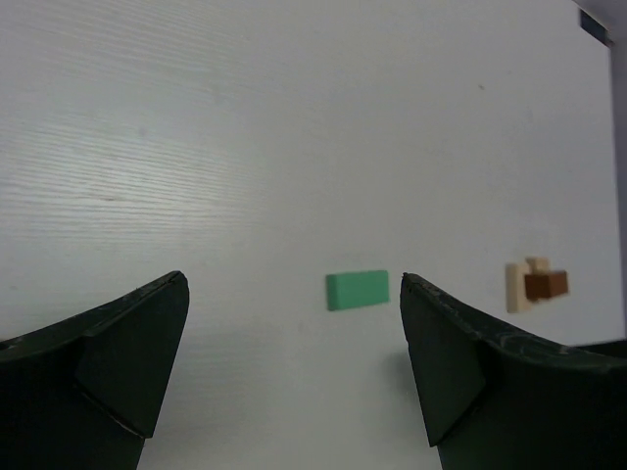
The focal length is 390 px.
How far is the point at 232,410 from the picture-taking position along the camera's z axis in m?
0.286

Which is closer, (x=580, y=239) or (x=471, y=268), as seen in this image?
(x=471, y=268)

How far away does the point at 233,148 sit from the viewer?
296 millimetres

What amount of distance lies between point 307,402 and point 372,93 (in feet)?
0.949

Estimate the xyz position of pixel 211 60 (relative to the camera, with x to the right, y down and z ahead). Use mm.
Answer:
(-72, -136, 290)

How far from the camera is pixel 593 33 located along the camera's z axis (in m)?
0.623

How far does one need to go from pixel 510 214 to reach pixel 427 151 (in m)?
0.161

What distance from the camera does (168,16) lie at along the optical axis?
10.82 inches

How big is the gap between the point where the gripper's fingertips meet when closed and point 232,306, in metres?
0.153

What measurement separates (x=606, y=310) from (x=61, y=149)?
0.744m

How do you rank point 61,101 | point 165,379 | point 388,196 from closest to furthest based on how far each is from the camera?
point 165,379
point 61,101
point 388,196

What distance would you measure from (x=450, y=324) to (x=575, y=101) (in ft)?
2.154

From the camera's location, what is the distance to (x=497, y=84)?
1.572 ft

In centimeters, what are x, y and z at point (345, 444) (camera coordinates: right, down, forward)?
(3.4, 18.1, 33.6)

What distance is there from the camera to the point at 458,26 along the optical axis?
17.55 inches

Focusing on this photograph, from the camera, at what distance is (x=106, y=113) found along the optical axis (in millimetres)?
252

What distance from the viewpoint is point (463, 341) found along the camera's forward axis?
0.090m

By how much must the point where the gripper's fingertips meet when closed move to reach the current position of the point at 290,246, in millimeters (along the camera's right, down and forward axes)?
(-8, -11, 168)

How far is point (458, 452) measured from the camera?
93 mm

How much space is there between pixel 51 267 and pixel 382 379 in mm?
285

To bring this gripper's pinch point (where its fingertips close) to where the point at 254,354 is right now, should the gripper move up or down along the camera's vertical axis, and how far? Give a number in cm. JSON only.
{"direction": "down", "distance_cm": 7.3}

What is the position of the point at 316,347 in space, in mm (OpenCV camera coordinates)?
(9, 92, 326)

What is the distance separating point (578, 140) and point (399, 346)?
0.464 metres

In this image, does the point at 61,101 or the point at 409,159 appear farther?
the point at 409,159

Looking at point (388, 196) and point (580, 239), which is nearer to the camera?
point (388, 196)

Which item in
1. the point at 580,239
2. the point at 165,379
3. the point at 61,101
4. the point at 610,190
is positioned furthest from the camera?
the point at 610,190

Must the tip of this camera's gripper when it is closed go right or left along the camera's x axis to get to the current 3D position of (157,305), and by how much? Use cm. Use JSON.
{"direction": "left", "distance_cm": 4.0}
